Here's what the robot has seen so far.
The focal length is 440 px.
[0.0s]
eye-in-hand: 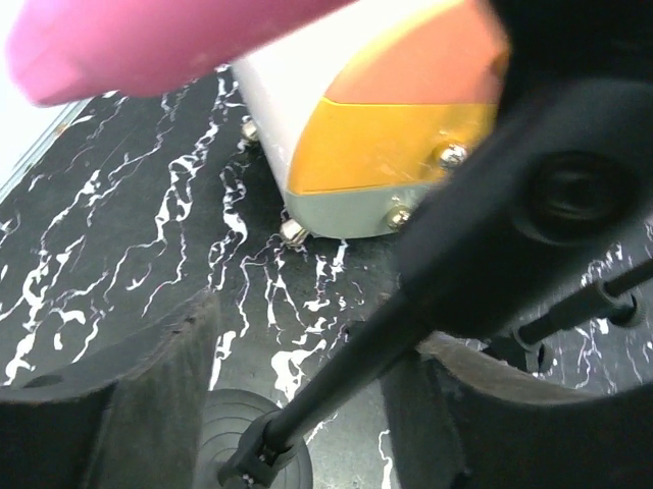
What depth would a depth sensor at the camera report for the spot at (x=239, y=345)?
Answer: 333 millimetres
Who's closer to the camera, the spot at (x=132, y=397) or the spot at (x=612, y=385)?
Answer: the spot at (x=132, y=397)
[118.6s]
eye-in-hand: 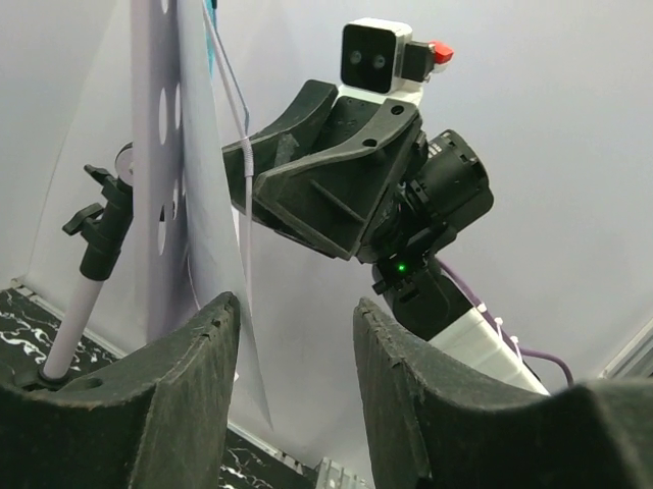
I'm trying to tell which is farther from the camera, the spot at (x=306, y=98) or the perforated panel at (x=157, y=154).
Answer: the spot at (x=306, y=98)
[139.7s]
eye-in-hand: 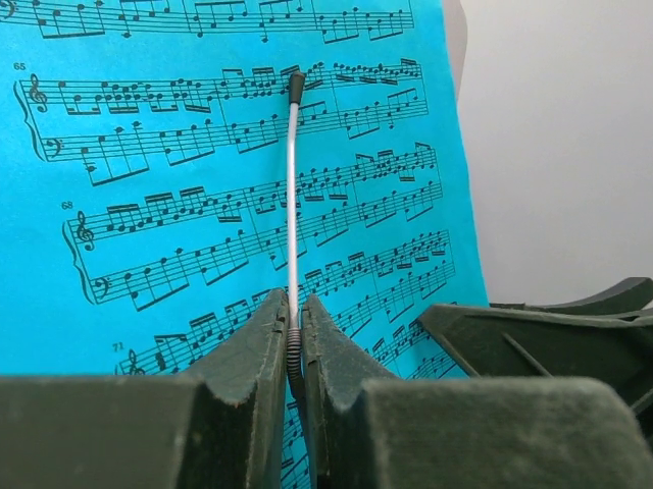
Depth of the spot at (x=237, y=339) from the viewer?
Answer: 98 millimetres
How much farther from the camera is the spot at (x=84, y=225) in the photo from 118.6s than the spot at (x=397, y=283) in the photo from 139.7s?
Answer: 133 millimetres
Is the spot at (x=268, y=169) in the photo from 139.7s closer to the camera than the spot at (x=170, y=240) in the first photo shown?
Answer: yes
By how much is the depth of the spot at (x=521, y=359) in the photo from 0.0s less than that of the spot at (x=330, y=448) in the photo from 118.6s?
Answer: 569 millimetres
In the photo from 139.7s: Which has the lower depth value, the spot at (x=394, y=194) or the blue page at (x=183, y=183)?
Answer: the blue page at (x=183, y=183)
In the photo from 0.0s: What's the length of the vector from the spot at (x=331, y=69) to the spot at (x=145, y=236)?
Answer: 212 millimetres
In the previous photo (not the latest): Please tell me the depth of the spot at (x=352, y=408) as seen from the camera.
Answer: 844 millimetres
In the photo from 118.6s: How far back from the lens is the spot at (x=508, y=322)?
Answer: 745 millimetres
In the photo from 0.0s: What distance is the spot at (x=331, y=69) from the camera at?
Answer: 238 millimetres
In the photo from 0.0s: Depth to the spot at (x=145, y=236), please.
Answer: 357 millimetres
